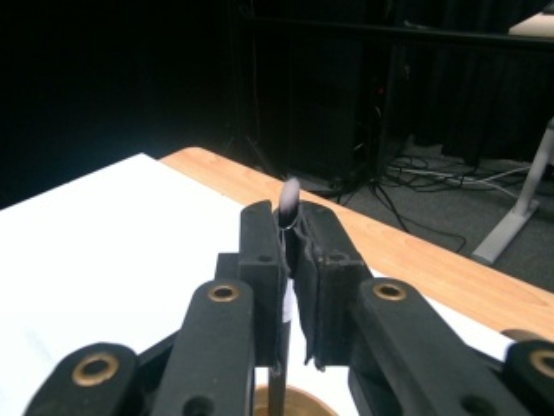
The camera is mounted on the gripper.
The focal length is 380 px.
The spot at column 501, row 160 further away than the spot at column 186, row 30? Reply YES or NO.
YES
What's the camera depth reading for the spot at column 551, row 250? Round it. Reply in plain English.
Maybe 147cm.
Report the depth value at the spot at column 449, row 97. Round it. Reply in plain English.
About 189cm.
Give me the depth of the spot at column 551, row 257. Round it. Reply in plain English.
Its depth is about 143cm.
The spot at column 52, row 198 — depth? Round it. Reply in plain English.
I'd say 49cm.
